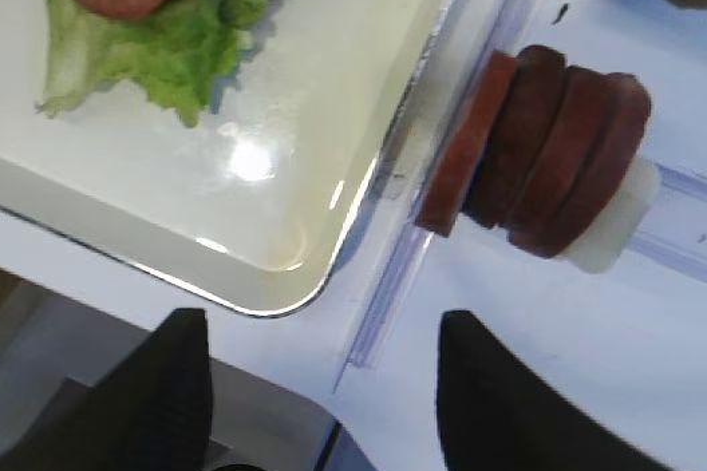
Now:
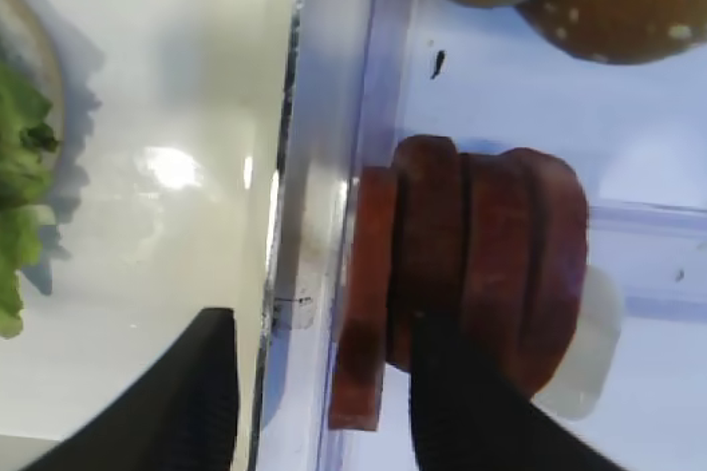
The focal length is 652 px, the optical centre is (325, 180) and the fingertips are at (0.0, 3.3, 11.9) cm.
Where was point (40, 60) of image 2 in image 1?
out of view
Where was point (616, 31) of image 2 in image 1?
out of view
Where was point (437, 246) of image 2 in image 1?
[535, 106]
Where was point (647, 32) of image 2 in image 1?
out of view
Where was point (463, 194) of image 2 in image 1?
[564, 81]
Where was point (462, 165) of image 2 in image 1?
[567, 64]
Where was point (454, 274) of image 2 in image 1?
[542, 130]
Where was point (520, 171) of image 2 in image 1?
[607, 77]
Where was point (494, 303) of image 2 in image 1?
[565, 152]
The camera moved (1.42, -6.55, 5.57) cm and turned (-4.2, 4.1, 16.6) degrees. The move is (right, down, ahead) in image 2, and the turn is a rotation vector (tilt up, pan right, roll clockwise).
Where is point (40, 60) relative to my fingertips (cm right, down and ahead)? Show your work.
In image 1: out of view, so can't triangulate
Depth ≈ 17.0 cm
Right of the camera = (x − centre x) × depth ÷ focal length = (40 − 325) × 17.0 ÷ 652 = -7.4 cm
Down from the camera = (y − centre y) × depth ÷ focal length = (60 − 180) × 17.0 ÷ 652 = -3.1 cm
From the fingertips = (right, down, depth) − fingertips = (-7.4, -3.1, 17.0) − (0.0, 3.3, 11.9) = (-7.4, -6.4, 5.1) cm
If I closed now, would that point be between the fingertips? no
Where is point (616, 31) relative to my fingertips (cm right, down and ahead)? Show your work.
In image 1: out of view, so can't triangulate
Depth ≈ 11.9 cm
Right of the camera = (x − centre x) × depth ÷ focal length = (616 − 325) × 11.9 ÷ 652 = 5.3 cm
Down from the camera = (y − centre y) × depth ÷ focal length = (31 − 180) × 11.9 ÷ 652 = -2.7 cm
From the fingertips = (right, down, depth) − fingertips = (5.3, -2.7, 11.9) − (0.0, 3.3, 11.9) = (5.3, -6.0, 0.0) cm
If I closed now, would that point be between the fingertips? no
